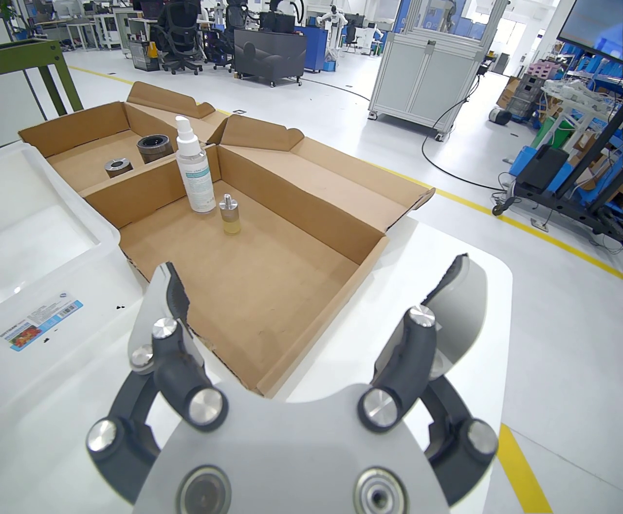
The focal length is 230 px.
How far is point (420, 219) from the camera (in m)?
1.469
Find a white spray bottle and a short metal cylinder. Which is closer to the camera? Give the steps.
White spray bottle: at (193, 165), depth ≈ 31.4 cm
Short metal cylinder: at (154, 147), depth ≈ 36.7 cm
Depths: 31.4 < 36.7
Answer: white spray bottle
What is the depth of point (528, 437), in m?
0.708
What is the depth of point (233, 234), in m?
0.353
